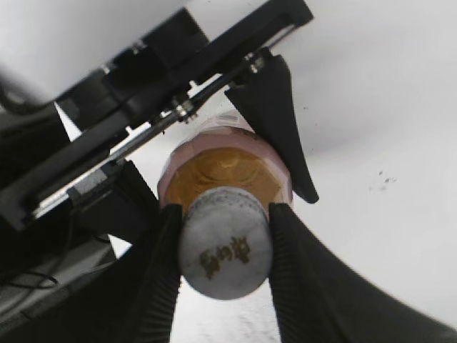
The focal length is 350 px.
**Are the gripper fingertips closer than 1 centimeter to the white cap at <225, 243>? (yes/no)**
No.

